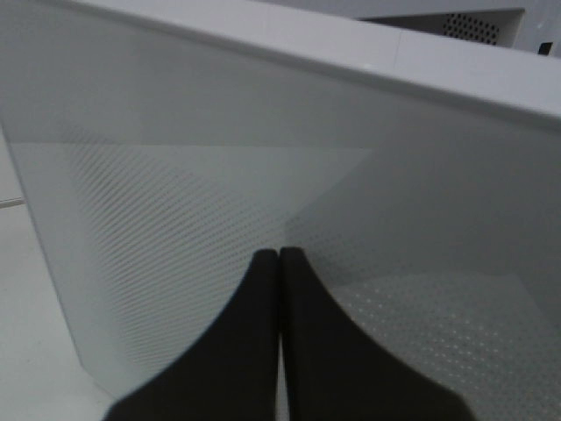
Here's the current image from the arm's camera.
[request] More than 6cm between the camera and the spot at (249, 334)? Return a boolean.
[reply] True
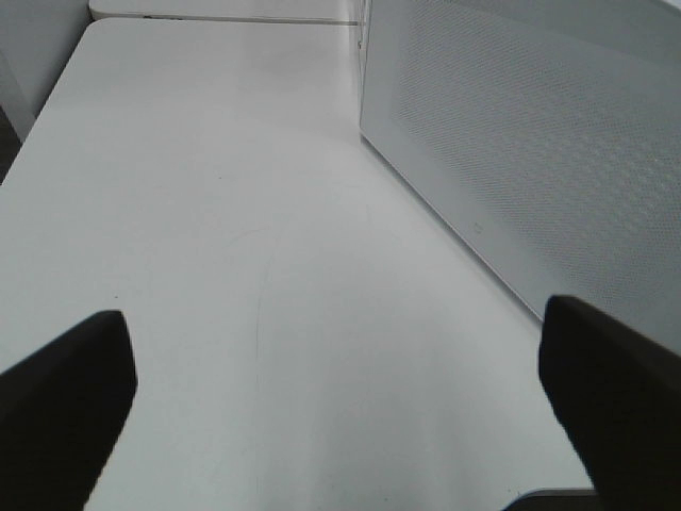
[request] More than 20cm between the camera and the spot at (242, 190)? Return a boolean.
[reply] True
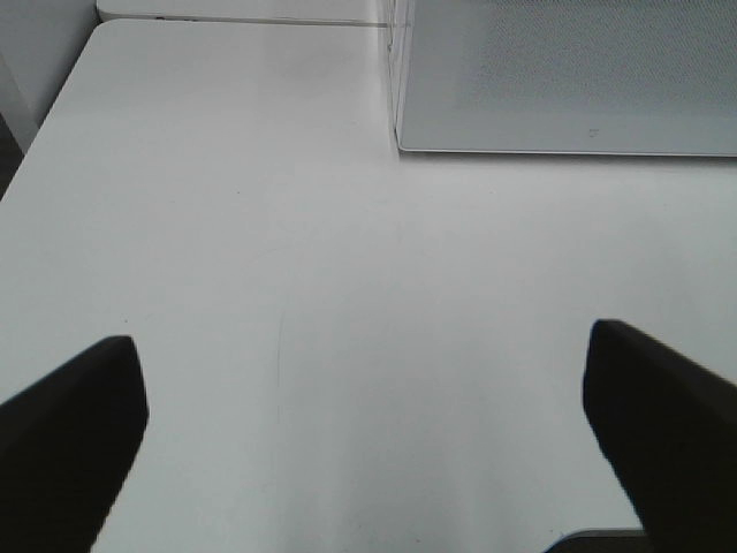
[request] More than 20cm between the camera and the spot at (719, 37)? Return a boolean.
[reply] True
